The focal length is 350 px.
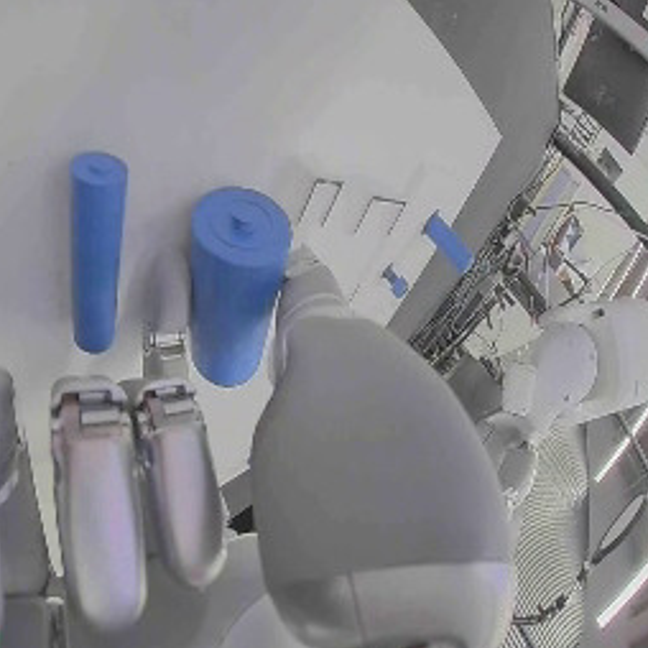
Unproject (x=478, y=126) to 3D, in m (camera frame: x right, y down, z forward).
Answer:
(0.127, -0.123, 0.251)

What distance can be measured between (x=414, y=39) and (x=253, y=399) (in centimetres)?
21.0

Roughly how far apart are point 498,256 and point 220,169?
76.8 cm

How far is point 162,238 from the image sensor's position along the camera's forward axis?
102 millimetres

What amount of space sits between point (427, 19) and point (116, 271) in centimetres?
15.7

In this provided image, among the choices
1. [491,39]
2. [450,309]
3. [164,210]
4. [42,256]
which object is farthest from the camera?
[450,309]

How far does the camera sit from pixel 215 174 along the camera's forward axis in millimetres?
104

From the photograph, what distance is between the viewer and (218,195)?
0.105 meters

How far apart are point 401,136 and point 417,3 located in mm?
57

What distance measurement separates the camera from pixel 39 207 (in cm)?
6.5

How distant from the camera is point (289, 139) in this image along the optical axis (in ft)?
0.389

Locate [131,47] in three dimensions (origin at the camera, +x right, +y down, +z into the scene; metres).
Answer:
(-0.042, -0.053, 0.062)

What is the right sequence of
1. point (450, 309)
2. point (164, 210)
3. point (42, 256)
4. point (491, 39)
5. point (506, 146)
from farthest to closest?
point (450, 309)
point (506, 146)
point (491, 39)
point (164, 210)
point (42, 256)

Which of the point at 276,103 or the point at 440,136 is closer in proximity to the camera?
the point at 276,103

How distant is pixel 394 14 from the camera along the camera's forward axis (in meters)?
0.118

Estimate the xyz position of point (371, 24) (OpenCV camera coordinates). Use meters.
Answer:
(0.022, -0.089, 0.113)

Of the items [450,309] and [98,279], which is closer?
[98,279]

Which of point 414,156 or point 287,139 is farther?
point 414,156

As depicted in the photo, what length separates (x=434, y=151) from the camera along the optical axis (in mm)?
215

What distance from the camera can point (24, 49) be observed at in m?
0.044

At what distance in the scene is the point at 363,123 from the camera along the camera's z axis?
144mm

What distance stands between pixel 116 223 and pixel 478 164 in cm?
31.8

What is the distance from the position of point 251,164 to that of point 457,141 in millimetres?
183
